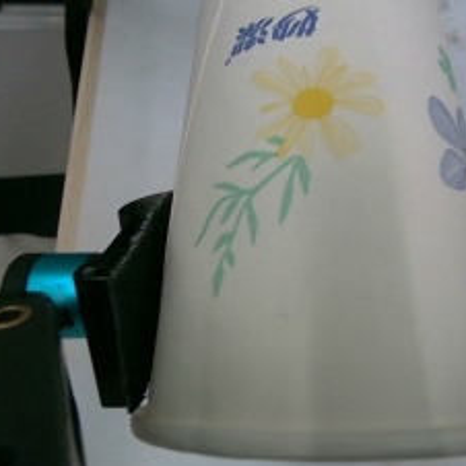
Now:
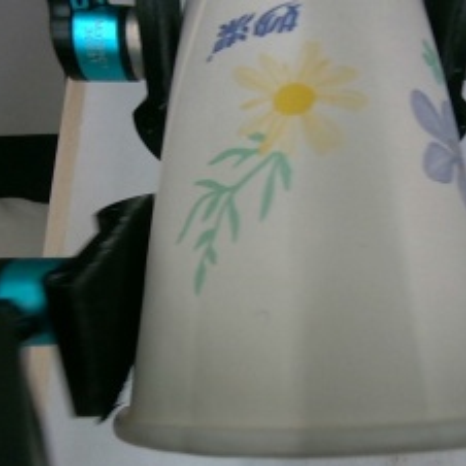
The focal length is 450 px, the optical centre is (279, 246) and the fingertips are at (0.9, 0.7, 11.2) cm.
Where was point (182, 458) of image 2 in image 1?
[195, 459]
